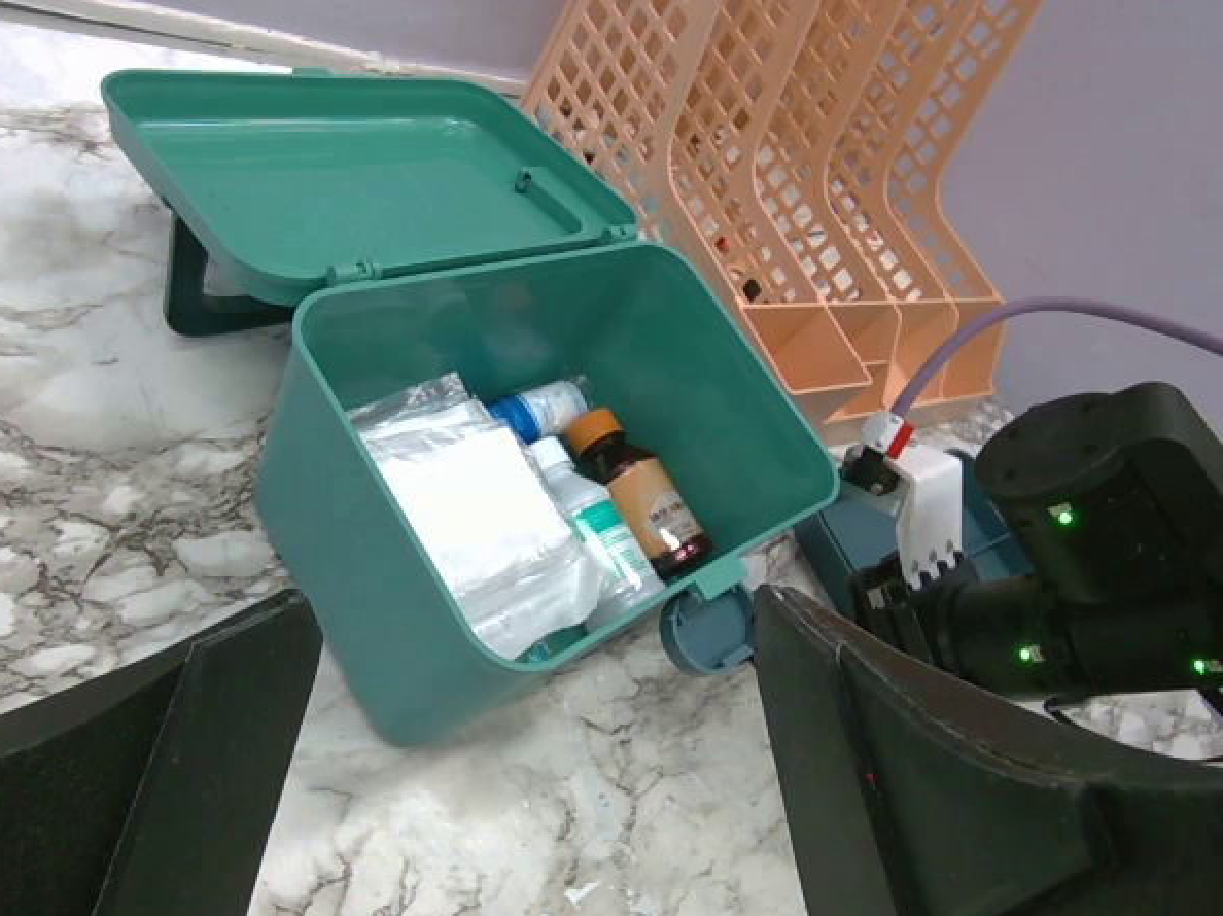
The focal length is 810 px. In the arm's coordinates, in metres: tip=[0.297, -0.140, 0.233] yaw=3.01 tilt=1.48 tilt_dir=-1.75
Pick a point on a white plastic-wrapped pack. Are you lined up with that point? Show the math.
White plastic-wrapped pack: pixel (519, 575)
Where the gripper would land if lowered straight down: (295, 838)
Offset right in the picture ≈ 0.054 m
Offset up in the picture ≈ 0.086 m
Picture right, in the arm's axes = (cos(yaw), sin(yaw)) = (cos(3.01), sin(3.01)) = (-0.991, 0.131)
Picture up, in the arm's axes = (-sin(yaw), cos(yaw)) = (-0.131, -0.991)
Move = offset right · picture right + offset up · picture up = 0.054 · (-0.991, 0.131) + 0.086 · (-0.131, -0.991) = (-0.065, -0.078) m
Goal = tip + move = (0.297, -0.140) + (-0.065, -0.078) = (0.232, -0.218) m
Length of the move = √((-0.065)² + (-0.078)²) = 0.102 m
Lined up (within 0.02 m)? 0.102 ≥ 0.02, so no
